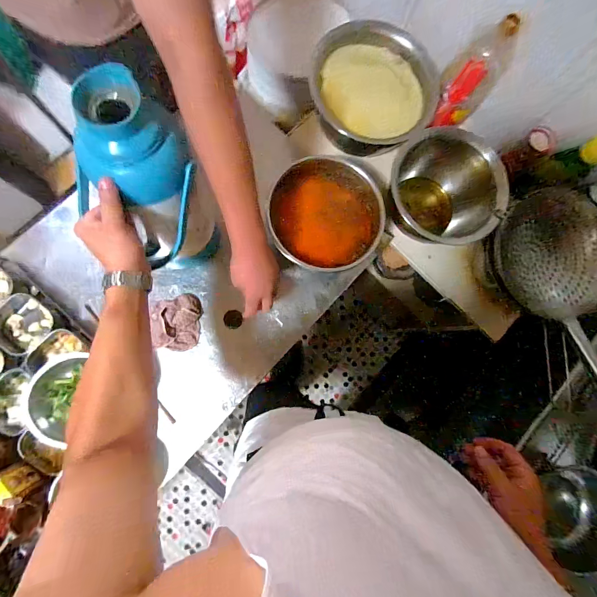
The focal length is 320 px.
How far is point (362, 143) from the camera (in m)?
0.727
